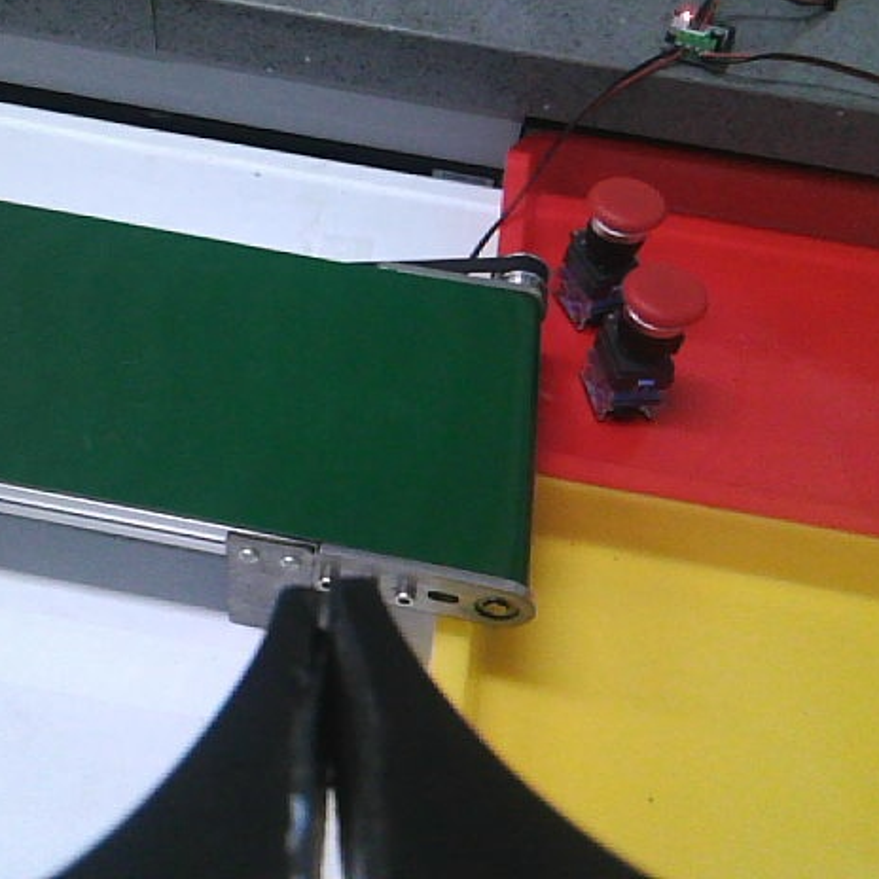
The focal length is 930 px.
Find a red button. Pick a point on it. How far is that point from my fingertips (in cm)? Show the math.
Where the fingertips would meet: pixel (343, 658), depth ≈ 11.7 cm
Red button: pixel (626, 205), depth ≈ 45.7 cm
Ahead = object depth − fingertip depth = 45.7 − 11.7 = 34.0 cm
Right of the fingertips ≈ 14.7 cm
Down from the fingertips ≈ -12.8 cm
Distance = √(ahead² + right² + down²) = √(34.0² + 14.7² + (-12.8)²) = 39.2 cm
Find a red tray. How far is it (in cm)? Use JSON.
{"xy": [794, 415], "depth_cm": 47.9}
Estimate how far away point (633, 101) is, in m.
0.51
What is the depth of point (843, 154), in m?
0.51
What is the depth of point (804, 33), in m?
0.54
